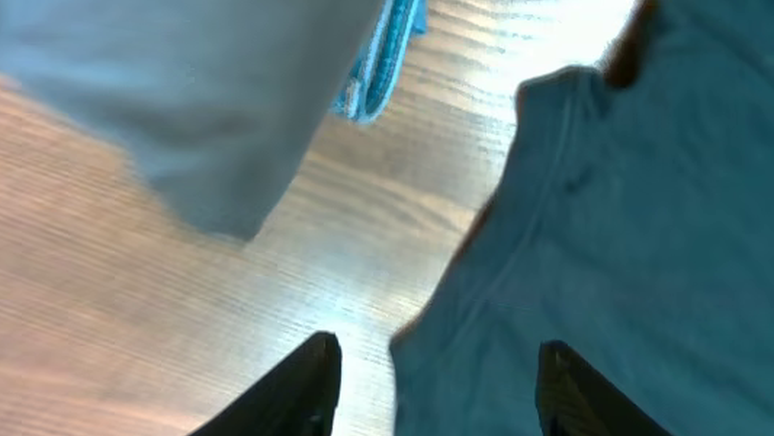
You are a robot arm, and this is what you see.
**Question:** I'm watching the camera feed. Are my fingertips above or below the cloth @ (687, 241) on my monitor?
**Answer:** below

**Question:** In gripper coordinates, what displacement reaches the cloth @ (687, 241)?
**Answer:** 11.8 centimetres to the right, 4.8 centimetres down, 12.0 centimetres forward

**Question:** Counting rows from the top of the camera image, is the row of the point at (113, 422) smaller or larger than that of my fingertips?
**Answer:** larger

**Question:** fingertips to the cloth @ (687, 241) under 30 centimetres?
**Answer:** yes

